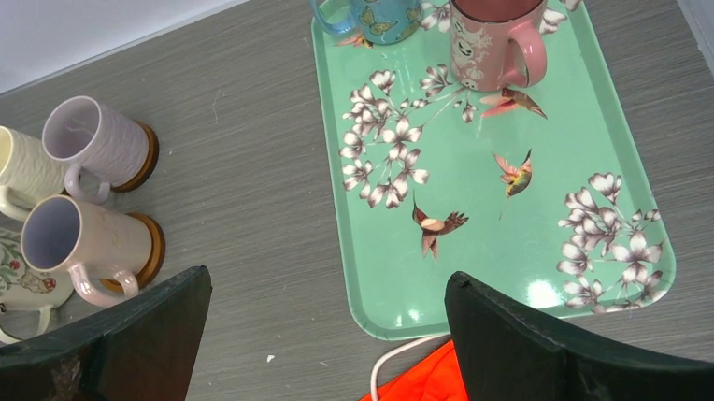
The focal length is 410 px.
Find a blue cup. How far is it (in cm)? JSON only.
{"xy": [386, 19], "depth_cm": 46.2}
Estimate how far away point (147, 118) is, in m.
0.602
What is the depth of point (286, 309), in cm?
47.4
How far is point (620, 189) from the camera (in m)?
0.399
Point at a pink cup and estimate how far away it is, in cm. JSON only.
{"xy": [499, 56], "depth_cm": 39.0}
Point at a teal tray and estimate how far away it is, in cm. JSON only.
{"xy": [573, 252], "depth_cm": 39.8}
